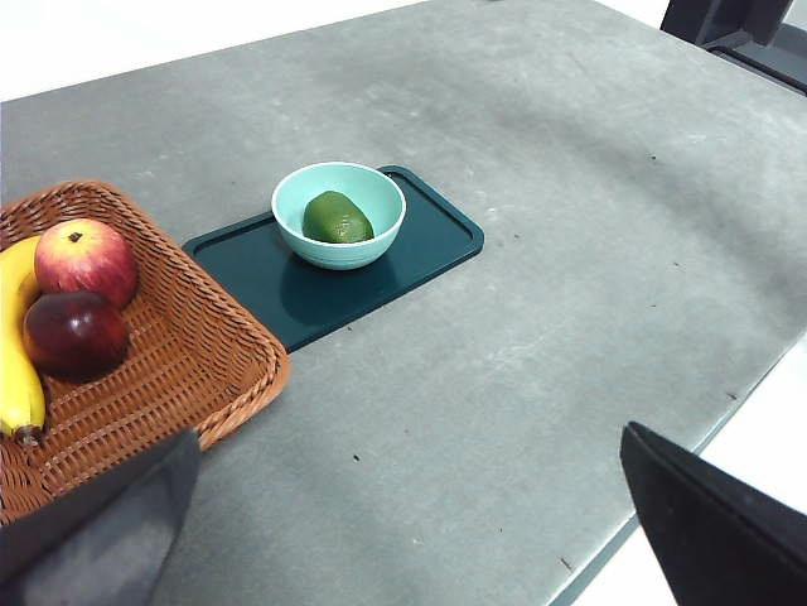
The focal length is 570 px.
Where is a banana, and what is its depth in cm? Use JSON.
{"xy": [15, 365], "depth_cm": 39.2}
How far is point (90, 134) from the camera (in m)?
0.659
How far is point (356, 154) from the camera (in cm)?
68.2
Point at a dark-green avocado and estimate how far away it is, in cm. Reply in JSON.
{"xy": [336, 219], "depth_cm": 52.9}
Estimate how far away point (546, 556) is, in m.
0.383
